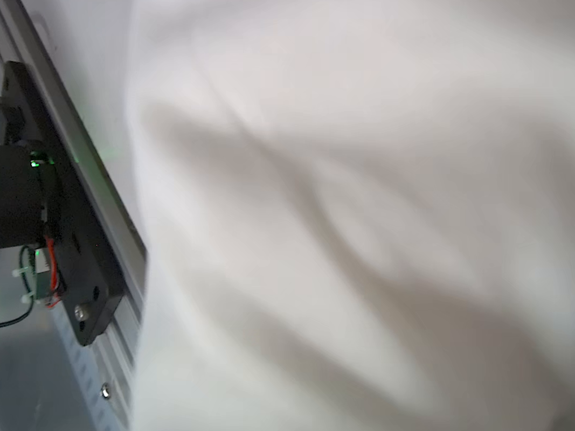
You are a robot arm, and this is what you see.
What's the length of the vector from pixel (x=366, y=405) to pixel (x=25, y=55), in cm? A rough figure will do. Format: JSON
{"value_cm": 31}
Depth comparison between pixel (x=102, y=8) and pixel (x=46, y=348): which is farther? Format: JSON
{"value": "pixel (x=46, y=348)"}
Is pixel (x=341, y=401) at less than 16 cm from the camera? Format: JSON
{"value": true}
